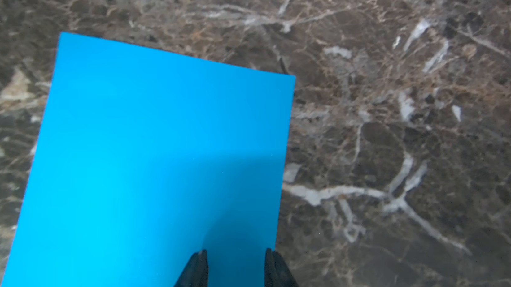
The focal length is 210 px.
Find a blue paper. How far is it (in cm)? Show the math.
Pixel: (156, 175)
Edge pixels: (31, 170), (279, 200)
Size in the image = sqrt((279 - 31)**2 + (200 - 170)**2) = 250 px
Actual size ~ 12.0 cm
Depth = focal length * actual size / size in the image = 210 * 12.0 / 250 = 10.1 cm
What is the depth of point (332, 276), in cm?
10.5
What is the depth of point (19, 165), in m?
0.098
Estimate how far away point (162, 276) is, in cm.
9.7
